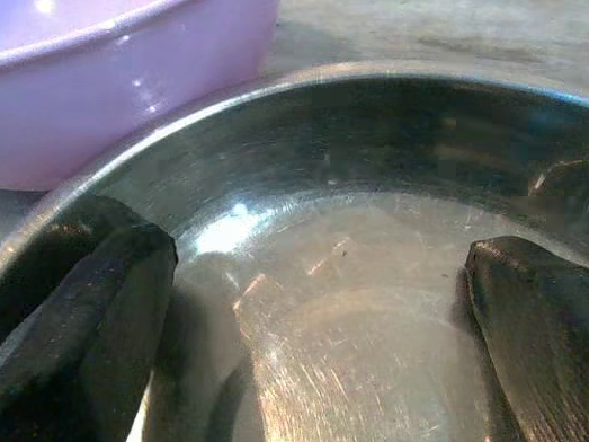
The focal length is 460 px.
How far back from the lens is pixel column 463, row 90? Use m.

0.104 metres.

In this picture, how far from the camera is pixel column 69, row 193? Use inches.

3.5 inches.

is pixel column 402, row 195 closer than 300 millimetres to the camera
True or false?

True.

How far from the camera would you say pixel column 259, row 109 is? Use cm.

10.3 centimetres.

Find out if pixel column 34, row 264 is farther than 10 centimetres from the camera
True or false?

False.

